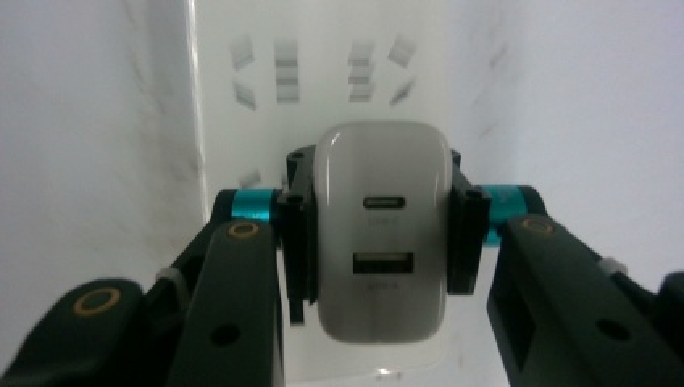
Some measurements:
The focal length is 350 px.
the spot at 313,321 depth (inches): 5.1
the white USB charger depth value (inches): 3.6
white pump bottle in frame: No.
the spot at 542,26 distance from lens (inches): 6.3
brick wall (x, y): Not in frame.
